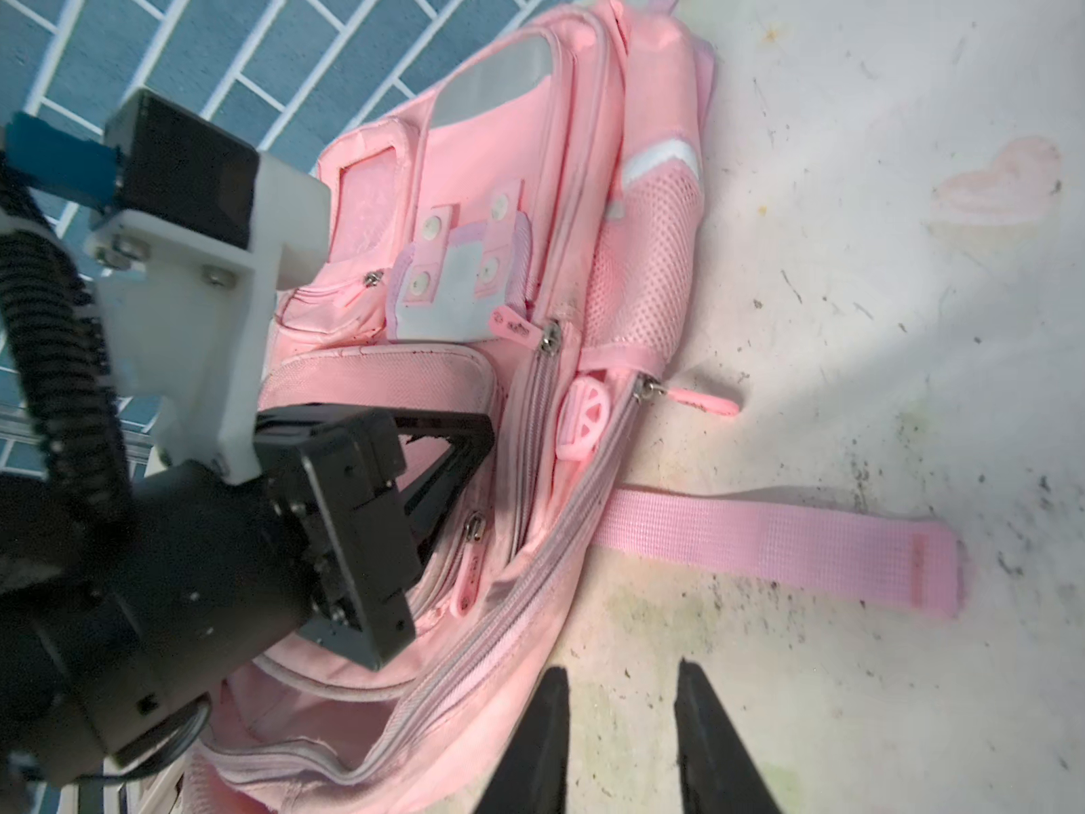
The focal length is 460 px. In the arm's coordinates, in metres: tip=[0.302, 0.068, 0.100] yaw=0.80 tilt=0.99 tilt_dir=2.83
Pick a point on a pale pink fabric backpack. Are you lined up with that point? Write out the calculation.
Pale pink fabric backpack: at (498, 295)
Spot straight below the gripper: (754, 659)
Offset right in the picture: about -0.083 m
Offset up in the picture: about 0.141 m
Picture right, in the arm's axes = (cos(yaw), sin(yaw)) = (cos(0.80), sin(0.80)) = (0.697, 0.717)
Picture up, in the arm's axes = (-sin(yaw), cos(yaw)) = (-0.717, 0.697)
Move = offset right * picture right + offset up * picture up = -0.083 * (0.697, 0.717) + 0.141 * (-0.717, 0.697) = (-0.159, 0.039) m
New position = tip + move = (0.302, 0.068) + (-0.159, 0.039) = (0.143, 0.107) m
Length of the move = sqrt((-0.159)^2 + 0.039^2) = 0.164 m
Lined up (within 0.02 m)? 0.164 >= 0.02, so no
